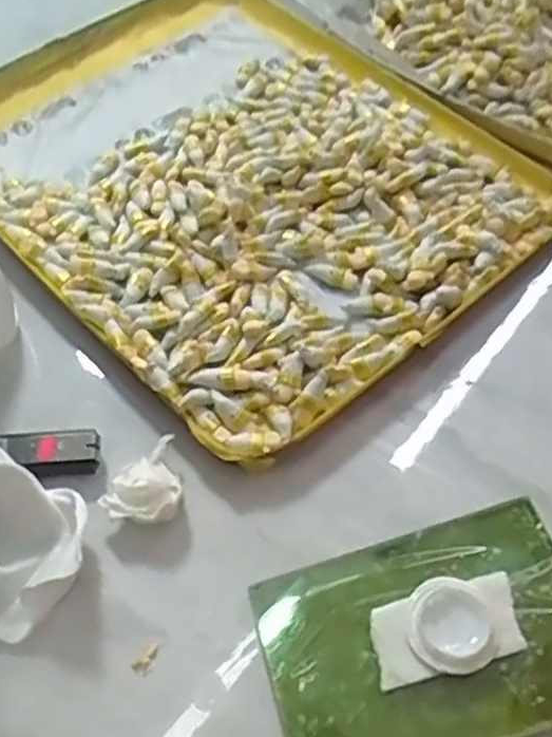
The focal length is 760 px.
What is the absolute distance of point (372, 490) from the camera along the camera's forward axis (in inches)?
10.47

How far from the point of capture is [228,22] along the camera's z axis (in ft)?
1.372

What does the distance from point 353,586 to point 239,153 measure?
0.207 m

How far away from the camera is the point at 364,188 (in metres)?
0.331

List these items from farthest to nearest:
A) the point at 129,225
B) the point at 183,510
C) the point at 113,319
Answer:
the point at 129,225 → the point at 113,319 → the point at 183,510

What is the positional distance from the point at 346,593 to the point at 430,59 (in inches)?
10.94

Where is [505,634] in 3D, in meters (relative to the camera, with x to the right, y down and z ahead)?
(0.070, 0.081, 0.231)

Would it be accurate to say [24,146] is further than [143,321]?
Yes

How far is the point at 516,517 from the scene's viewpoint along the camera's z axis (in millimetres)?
256

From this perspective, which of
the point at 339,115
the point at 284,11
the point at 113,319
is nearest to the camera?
the point at 113,319

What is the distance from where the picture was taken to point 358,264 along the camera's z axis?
1.039ft

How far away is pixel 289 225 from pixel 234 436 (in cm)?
10.6

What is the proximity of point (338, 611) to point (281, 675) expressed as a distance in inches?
1.02

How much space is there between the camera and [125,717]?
8.59 inches

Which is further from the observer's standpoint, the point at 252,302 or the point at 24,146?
the point at 24,146

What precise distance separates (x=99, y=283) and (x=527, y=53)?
0.766 ft

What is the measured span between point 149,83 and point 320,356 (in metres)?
0.193

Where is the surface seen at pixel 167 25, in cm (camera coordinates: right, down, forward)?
(-5.9, -18.4, 41.7)

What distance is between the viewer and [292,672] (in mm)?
224

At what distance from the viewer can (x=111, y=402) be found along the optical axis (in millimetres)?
281

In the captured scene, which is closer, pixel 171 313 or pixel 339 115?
pixel 171 313

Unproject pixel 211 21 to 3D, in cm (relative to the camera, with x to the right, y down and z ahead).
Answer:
(-3.5, -18.7, 41.8)

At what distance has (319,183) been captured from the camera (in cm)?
33.5
